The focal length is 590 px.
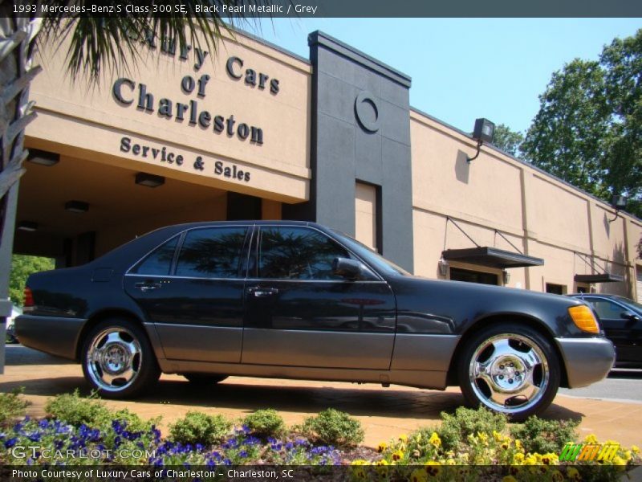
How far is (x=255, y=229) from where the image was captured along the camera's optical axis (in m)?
5.36

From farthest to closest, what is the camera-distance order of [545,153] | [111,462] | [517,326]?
[545,153] → [517,326] → [111,462]

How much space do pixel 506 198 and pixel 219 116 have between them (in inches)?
444

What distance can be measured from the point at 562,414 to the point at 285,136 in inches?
323

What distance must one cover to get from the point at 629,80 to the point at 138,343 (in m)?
37.4

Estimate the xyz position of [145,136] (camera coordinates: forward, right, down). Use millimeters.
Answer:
(9672, -2891, -1727)

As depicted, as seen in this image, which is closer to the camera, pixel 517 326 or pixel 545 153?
pixel 517 326

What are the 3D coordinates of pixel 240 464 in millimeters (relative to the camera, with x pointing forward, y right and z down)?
(2875, -395, 1095)

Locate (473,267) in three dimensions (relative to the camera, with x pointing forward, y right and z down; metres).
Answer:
(17.20, 4.48, 0.79)

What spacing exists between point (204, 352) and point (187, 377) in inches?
45.2

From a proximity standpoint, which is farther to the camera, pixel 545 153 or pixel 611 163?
pixel 545 153

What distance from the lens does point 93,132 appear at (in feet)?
29.7

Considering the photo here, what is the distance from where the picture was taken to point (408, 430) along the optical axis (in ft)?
13.1

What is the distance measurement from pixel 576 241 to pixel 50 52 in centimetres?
2018

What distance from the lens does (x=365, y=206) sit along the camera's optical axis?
13.3 meters

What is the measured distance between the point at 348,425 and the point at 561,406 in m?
3.01

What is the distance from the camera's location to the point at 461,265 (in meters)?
16.6

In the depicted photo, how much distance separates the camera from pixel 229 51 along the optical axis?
437 inches

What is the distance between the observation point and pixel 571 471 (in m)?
2.61

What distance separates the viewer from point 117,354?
5195mm

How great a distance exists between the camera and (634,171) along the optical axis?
32469 mm

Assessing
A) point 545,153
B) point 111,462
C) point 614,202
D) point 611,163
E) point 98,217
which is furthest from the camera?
point 545,153
